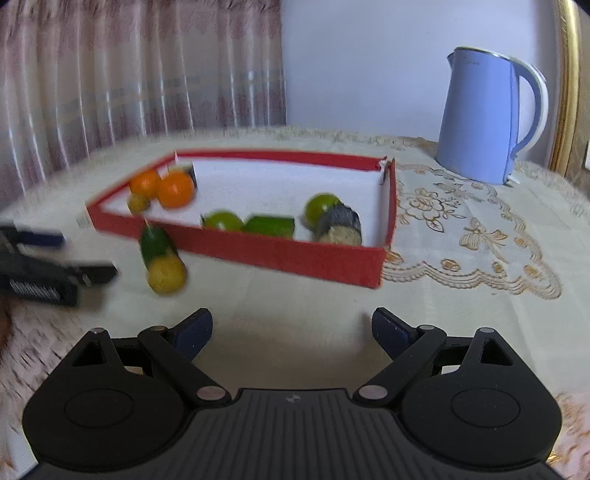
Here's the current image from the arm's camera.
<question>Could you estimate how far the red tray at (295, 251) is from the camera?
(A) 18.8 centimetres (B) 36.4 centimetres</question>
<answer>(A) 18.8 centimetres</answer>
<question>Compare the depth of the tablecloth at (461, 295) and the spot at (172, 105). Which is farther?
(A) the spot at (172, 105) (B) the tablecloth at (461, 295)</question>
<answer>(A) the spot at (172, 105)</answer>
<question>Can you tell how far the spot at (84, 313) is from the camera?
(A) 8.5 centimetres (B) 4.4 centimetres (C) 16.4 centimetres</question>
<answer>(C) 16.4 centimetres</answer>
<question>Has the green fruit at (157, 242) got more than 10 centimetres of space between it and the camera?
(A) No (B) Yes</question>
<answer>(B) Yes</answer>
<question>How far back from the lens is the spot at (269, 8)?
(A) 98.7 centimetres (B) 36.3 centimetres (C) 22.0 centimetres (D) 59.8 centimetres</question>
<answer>(A) 98.7 centimetres</answer>
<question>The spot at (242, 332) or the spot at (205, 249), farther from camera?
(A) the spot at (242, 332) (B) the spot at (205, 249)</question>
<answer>(B) the spot at (205, 249)</answer>
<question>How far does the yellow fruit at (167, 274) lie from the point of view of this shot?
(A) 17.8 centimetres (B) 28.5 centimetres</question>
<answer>(A) 17.8 centimetres</answer>
